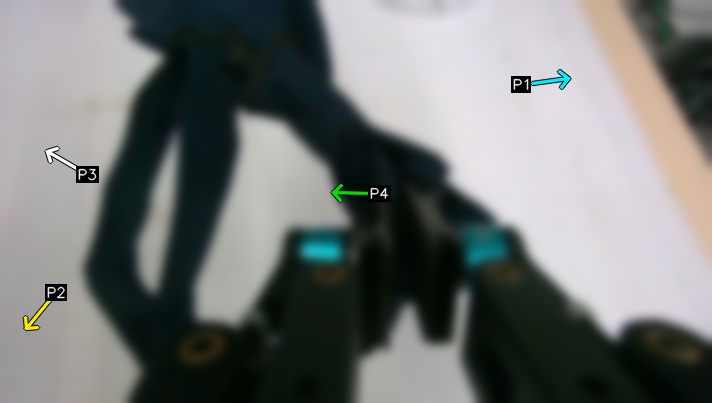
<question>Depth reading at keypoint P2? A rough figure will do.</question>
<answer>160 mm.</answer>
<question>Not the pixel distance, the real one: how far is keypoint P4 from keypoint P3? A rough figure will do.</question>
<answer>152 mm.</answer>
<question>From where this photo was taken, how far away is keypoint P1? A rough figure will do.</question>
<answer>277 mm.</answer>
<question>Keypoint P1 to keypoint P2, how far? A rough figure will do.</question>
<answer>362 mm.</answer>
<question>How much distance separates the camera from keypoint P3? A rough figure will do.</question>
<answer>191 mm.</answer>
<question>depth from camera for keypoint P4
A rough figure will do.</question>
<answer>209 mm.</answer>
